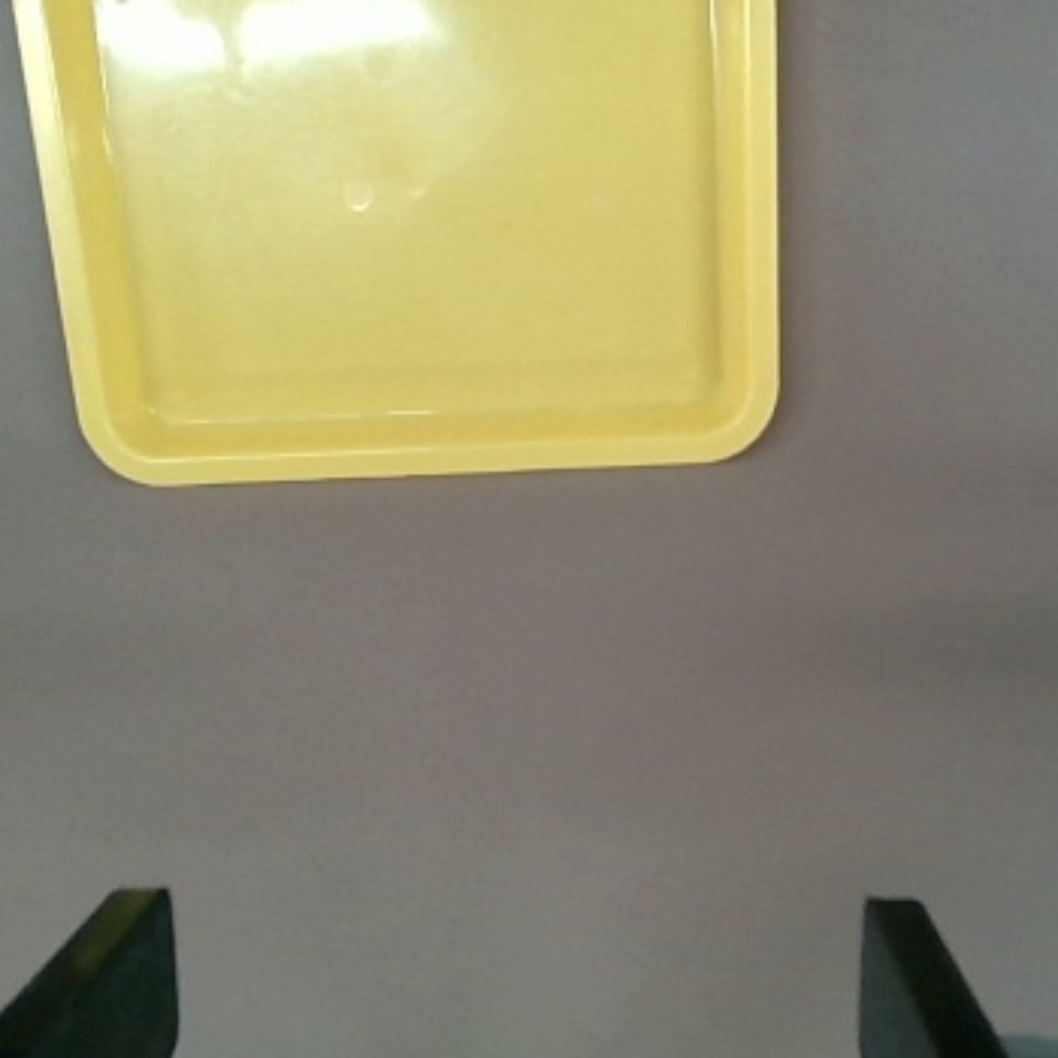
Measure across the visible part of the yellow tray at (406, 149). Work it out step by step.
Physical span: about 33.4 cm
Edges: (44, 188), (775, 155)
Span in the image = sqrt((775 - 44)^2 + (188 - 155)^2) = 732 px
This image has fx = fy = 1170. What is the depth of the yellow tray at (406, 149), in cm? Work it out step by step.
Distance = focal length * physical span / span in the image = 1170 * 33.4 / 732 = 53.4 cm
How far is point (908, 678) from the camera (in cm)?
61.6
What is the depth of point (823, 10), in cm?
53.4
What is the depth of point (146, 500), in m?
0.596
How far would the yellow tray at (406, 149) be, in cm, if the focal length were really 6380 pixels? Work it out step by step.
Distance = focal length * physical span / span in the image = 6380 * 33.4 / 732 = 291.1 cm
